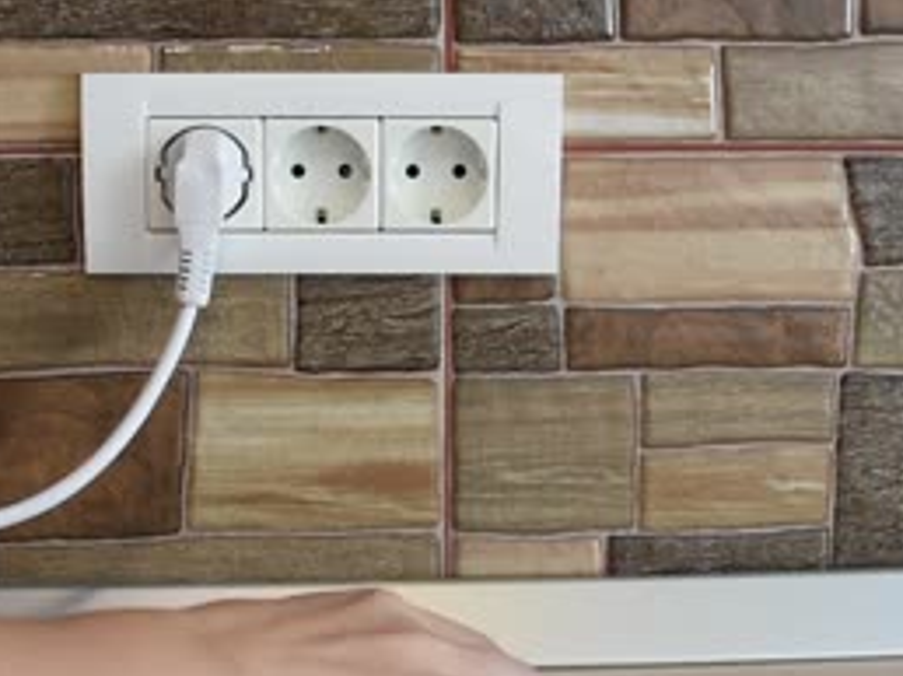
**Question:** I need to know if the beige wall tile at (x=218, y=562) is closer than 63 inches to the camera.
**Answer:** Yes.

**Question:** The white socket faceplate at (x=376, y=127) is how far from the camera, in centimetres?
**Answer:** Close to 69.1 centimetres.

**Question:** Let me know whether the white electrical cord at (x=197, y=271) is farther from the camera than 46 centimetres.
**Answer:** Yes.

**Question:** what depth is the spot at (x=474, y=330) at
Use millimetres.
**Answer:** 714 millimetres.

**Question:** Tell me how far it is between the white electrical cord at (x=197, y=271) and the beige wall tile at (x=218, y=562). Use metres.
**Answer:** About 0.127 metres.

